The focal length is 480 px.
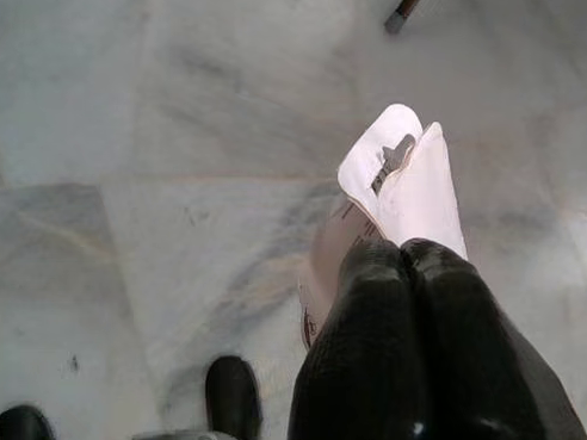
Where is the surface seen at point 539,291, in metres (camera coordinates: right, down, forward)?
(0.361, 0.105, 0.679)

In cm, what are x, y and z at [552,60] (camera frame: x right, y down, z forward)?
(44.3, -27.3, 79.0)

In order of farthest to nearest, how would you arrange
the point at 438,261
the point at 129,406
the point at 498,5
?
the point at 498,5 > the point at 129,406 > the point at 438,261

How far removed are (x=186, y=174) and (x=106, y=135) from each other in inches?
5.00

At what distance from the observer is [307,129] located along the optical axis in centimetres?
70.5

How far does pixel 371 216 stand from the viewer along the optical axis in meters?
0.12

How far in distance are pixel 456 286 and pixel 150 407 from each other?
670mm

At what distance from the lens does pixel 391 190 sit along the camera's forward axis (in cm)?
12.2

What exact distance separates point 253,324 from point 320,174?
0.759 ft

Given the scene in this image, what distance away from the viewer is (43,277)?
0.68m

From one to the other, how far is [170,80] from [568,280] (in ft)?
2.15

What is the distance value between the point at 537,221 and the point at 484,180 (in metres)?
0.10

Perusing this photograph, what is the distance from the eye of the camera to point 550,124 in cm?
74.3

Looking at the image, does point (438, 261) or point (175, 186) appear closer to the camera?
point (438, 261)

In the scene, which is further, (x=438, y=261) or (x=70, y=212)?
(x=70, y=212)

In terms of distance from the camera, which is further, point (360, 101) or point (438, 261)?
point (360, 101)

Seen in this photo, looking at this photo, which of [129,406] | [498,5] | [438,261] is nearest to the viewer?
[438,261]

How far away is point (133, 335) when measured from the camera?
667 mm

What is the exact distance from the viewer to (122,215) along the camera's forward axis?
0.69 metres

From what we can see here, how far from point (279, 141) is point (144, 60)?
231 millimetres

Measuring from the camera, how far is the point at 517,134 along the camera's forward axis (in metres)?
0.73

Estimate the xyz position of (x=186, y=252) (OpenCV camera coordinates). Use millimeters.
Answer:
(-147, 46, 681)

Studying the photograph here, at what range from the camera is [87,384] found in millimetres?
658
